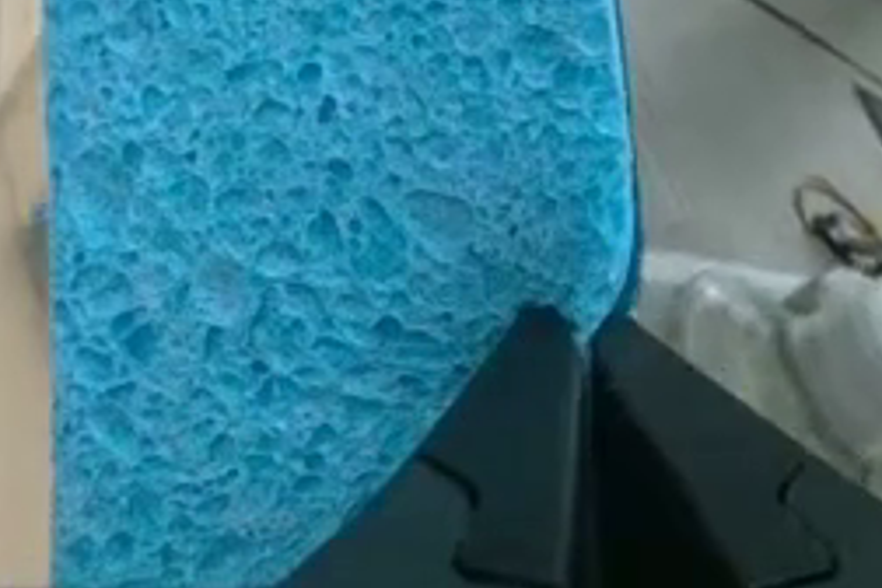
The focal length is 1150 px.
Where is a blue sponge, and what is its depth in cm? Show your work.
Pixel: (341, 131)
Edges: (50, 129), (624, 111)
Apparent span = √((624 − 50)² + (129 − 111)²) = 574 px
Actual span ≈ 6.3 cm
Distance from the camera = focal length × actual span ÷ apparent span = 1150 × 6.3 ÷ 574 = 12.6 cm
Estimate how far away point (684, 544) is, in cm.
7.1
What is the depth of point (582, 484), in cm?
8.4
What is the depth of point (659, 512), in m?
0.077
